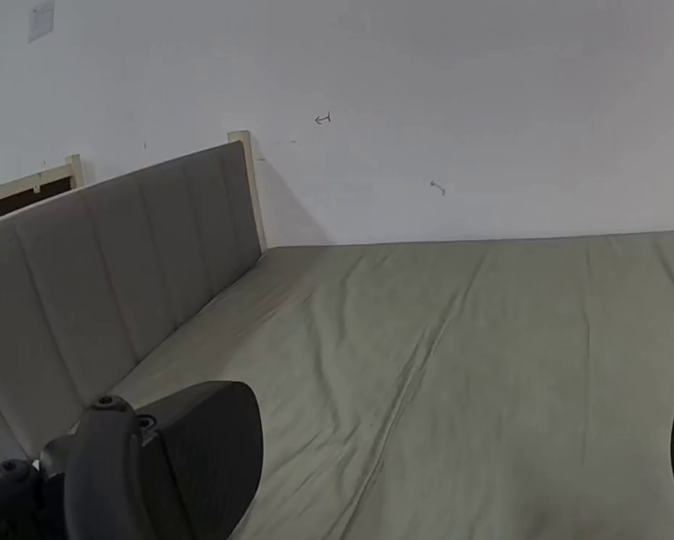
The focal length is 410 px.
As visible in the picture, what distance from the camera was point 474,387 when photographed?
61.0cm

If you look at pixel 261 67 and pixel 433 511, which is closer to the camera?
pixel 433 511

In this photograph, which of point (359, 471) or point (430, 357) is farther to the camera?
point (430, 357)

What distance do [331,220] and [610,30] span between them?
1.013m

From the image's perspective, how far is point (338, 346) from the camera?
78.6 cm

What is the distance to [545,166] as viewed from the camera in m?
1.036

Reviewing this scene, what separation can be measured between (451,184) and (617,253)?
511 millimetres

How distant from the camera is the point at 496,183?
3.612 ft

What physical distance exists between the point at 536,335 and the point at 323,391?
38.7 centimetres

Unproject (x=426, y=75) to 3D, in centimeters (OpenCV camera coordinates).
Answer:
(22.8, -53.6, 104.0)

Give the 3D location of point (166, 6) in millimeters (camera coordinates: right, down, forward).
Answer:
(-654, -840, 1194)

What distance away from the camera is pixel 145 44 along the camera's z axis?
127.1 cm

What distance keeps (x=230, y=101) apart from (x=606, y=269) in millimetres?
1200

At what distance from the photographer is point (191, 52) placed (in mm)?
1228

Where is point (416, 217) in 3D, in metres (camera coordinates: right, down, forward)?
(0.234, -0.155, 1.217)

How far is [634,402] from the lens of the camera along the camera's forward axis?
477 mm

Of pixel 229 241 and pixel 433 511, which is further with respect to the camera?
pixel 229 241

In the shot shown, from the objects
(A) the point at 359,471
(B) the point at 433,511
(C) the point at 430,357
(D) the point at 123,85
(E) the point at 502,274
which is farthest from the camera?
(D) the point at 123,85

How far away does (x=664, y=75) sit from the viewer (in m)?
0.810

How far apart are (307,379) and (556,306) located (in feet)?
1.664

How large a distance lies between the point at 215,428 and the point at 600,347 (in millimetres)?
708

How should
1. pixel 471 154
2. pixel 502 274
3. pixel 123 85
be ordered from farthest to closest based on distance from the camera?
1. pixel 123 85
2. pixel 471 154
3. pixel 502 274

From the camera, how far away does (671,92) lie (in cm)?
82.1
